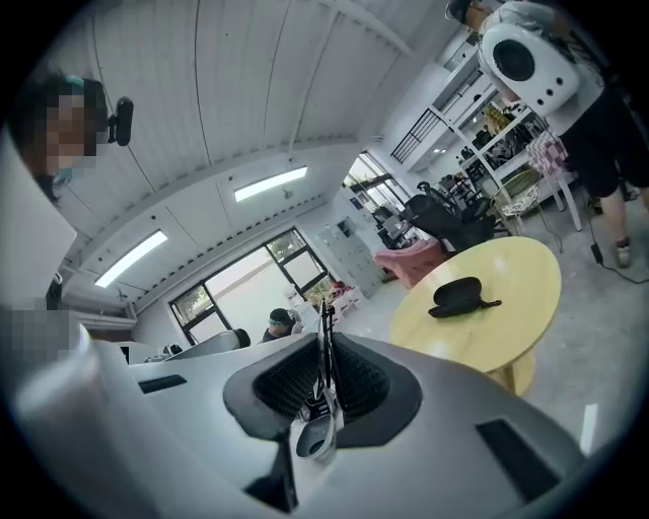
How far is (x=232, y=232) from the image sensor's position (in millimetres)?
2857

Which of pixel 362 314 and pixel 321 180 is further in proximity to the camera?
pixel 321 180

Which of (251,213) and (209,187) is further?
(251,213)

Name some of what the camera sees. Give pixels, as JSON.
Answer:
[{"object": "glasses", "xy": [458, 297]}]

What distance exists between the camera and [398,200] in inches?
230.13

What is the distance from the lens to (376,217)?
180.37 inches

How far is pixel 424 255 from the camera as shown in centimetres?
143.5

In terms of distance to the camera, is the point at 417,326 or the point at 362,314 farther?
the point at 362,314

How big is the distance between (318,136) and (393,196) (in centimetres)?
480.7

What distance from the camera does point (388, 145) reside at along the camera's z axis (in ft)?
19.53

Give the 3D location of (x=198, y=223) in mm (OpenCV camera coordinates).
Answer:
(-1970, -548, 1980)

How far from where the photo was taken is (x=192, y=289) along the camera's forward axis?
2.70 meters

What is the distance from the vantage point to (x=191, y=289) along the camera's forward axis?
8.842 feet

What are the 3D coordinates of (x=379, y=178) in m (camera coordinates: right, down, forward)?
(2.306, -3.331, 5.814)

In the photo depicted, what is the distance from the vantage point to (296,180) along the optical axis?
2843 millimetres

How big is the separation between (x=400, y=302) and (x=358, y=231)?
1990 millimetres

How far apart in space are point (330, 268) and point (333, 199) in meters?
1.94

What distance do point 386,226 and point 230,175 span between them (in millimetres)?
3681
